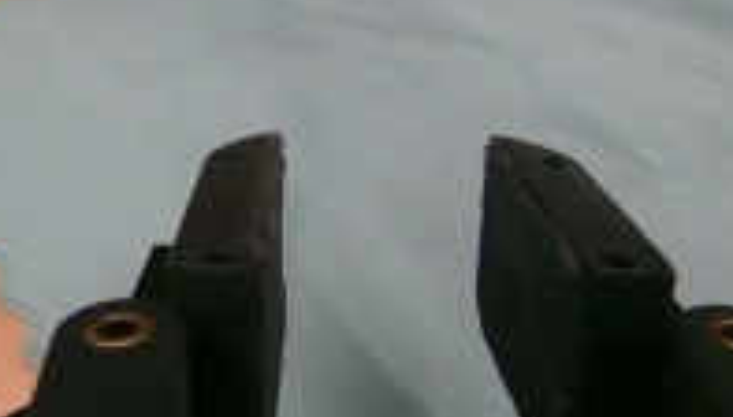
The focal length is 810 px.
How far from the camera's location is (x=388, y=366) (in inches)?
5.35

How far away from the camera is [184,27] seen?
0.182 m

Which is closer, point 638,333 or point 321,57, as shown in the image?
point 638,333

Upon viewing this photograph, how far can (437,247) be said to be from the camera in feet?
0.486

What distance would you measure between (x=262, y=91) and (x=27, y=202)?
0.173ft

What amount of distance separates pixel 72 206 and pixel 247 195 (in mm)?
85

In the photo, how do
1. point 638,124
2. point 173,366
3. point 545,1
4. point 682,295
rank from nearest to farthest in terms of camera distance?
1. point 173,366
2. point 682,295
3. point 638,124
4. point 545,1

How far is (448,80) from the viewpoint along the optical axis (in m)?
0.171

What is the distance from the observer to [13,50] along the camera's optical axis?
0.180 m

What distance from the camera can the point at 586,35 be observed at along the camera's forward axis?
17.7 centimetres

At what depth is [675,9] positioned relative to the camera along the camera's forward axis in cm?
18.0

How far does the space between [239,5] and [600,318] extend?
5.34 inches

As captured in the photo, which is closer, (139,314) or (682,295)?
(139,314)

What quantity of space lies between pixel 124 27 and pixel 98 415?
0.465 ft

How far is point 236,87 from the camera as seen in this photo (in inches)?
6.74

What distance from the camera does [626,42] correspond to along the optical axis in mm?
175

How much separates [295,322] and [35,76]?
8.5cm

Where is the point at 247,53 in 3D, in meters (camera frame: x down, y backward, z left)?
(-0.034, -0.177, 0.027)

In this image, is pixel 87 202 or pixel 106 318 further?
pixel 87 202

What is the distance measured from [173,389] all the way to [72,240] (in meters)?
0.100

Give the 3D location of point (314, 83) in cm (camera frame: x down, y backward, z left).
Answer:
(-2.7, -17.1, 1.1)

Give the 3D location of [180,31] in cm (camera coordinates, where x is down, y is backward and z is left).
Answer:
(-4.0, -18.1, 4.3)

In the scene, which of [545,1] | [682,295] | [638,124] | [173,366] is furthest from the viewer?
[545,1]
